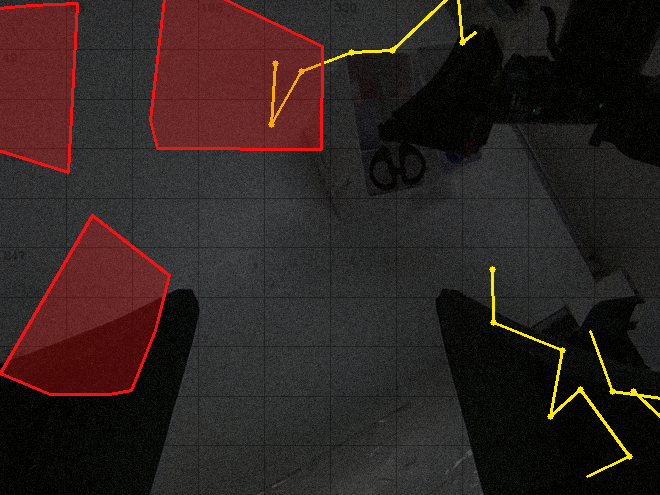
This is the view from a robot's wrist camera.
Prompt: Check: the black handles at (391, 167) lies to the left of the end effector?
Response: Nope

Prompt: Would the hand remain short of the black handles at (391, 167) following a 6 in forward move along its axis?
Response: Yep

